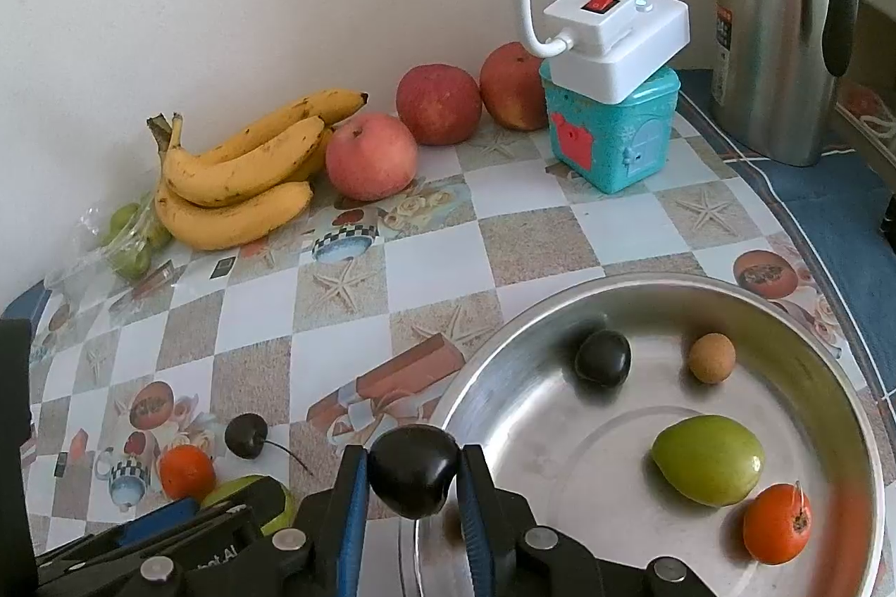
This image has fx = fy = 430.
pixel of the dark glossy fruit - (414, 480)
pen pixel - Not in the image
